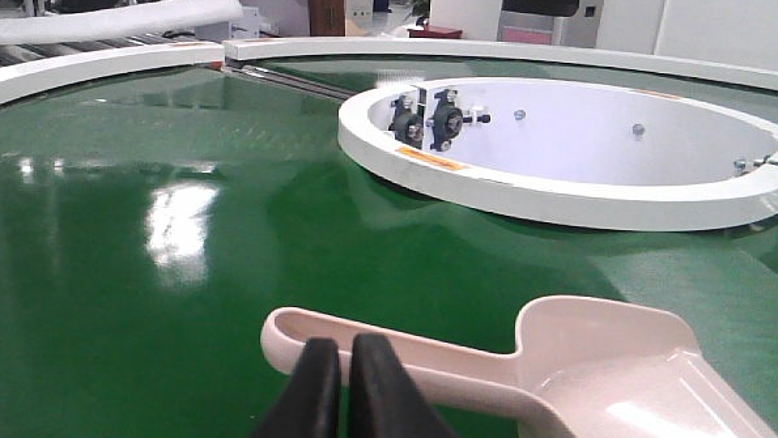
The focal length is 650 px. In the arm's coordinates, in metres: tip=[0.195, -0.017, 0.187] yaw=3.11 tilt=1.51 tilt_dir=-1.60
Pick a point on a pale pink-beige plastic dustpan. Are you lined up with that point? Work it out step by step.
Pale pink-beige plastic dustpan: pixel (625, 417)
Spot straight below the gripper: below the picture
Gap right in the picture: about 0.165 m
Gap up in the picture: about 0.185 m
Picture right, in the arm's axes = (cos(yaw), sin(yaw)) = (cos(3.11), sin(3.11)) = (-1.000, 0.032)
Picture up, in the arm's axes = (-sin(yaw), cos(yaw)) = (-0.032, -1.000)
Move = gap right * picture right + gap up * picture up = 0.165 * (-1.000, 0.032) + 0.185 * (-0.032, -1.000) = (-0.171, -0.180) m
Target = tip + move = (0.195, -0.017) + (-0.171, -0.180) = (0.024, -0.197) m
Length of the move = sqrt((-0.171)^2 + (-0.180)^2) = 0.248 m
Lined up (within 0.02 m)? 0.248 >= 0.02, so no
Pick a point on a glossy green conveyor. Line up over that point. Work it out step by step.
Glossy green conveyor: pixel (143, 326)
Spot straight below the gripper: below the picture
Gap right in the picture: about -0.127 m
Gap up in the picture: about 0.268 m
Picture right, in the arm's axes = (cos(yaw), sin(yaw)) = (cos(3.11), sin(3.11)) = (-1.000, 0.032)
Picture up, in the arm's axes = (-sin(yaw), cos(yaw)) = (-0.032, -1.000)
Move = gap right * picture right + gap up * picture up = -0.127 * (-1.000, 0.032) + 0.268 * (-0.032, -1.000) = (0.118, -0.272) m
Target = tip + move = (0.195, -0.017) + (0.118, -0.272) = (0.313, -0.289) m
Length of the move = sqrt(0.118^2 + (-0.272)^2) = 0.296 m
Lined up to begin with (within 0.02 m)? 0.296 >= 0.02, so no
